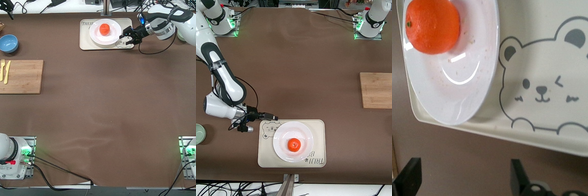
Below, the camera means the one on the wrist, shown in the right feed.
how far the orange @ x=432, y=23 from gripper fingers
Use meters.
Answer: 0.149 m
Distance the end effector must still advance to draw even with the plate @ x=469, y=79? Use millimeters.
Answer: 107 mm
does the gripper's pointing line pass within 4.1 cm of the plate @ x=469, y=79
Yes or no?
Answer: no
